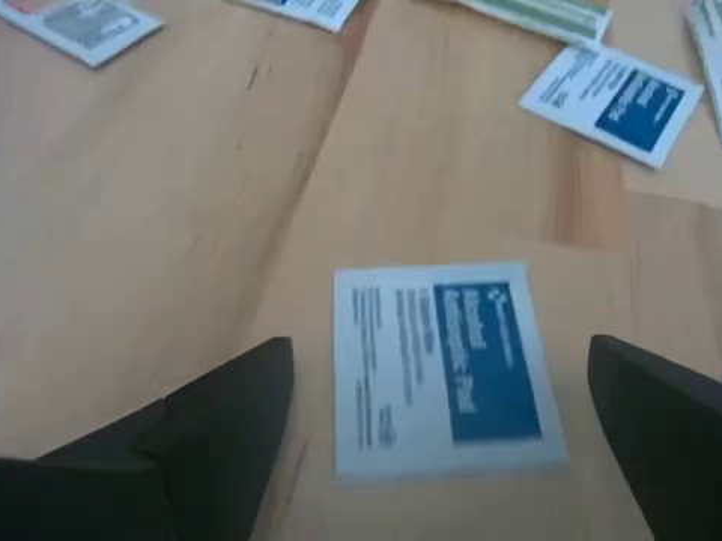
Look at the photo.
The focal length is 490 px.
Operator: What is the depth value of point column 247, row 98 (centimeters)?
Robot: Maybe 16.1 centimeters.
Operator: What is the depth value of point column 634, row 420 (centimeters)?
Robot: Maybe 8.5 centimeters.
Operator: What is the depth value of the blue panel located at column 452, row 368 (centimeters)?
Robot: Maybe 11.2 centimeters.
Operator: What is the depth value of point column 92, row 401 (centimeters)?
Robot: Maybe 10.9 centimeters.
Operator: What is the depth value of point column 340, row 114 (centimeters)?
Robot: Maybe 15.7 centimeters.
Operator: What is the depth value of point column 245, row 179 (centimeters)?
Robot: Maybe 14.2 centimeters.
